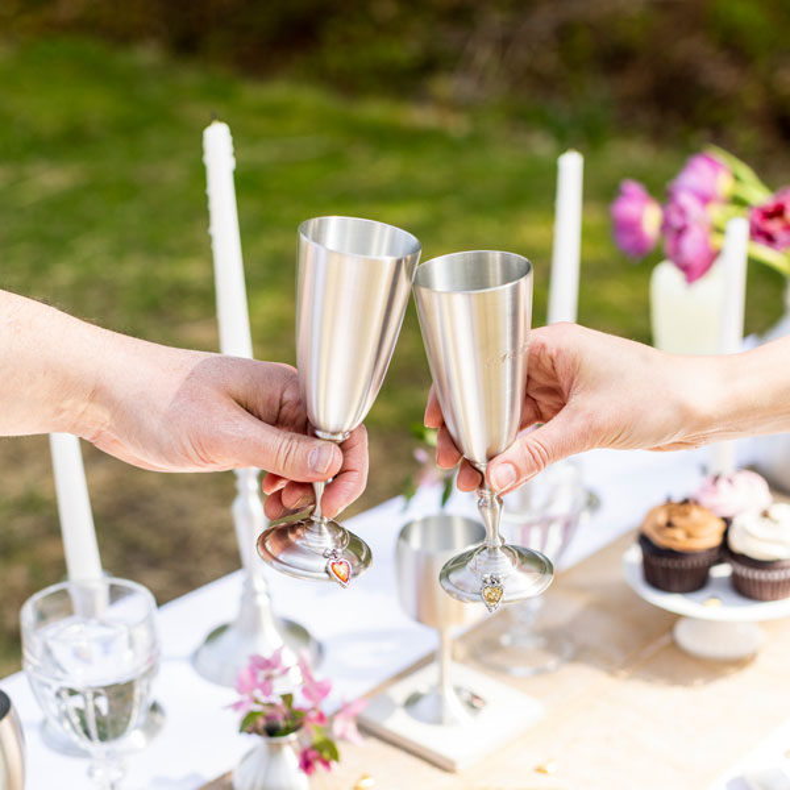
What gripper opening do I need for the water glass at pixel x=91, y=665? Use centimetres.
It measures about 8.4 cm.

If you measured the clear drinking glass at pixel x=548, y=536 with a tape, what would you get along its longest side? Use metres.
It comes to about 0.155 m.

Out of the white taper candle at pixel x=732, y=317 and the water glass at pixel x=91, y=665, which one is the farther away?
Probably the white taper candle.

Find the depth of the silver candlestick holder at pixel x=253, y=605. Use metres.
1.333 m or so.

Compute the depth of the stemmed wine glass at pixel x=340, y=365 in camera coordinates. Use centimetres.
That's 105.1 cm.

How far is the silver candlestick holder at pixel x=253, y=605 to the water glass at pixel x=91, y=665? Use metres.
Around 0.155 m.

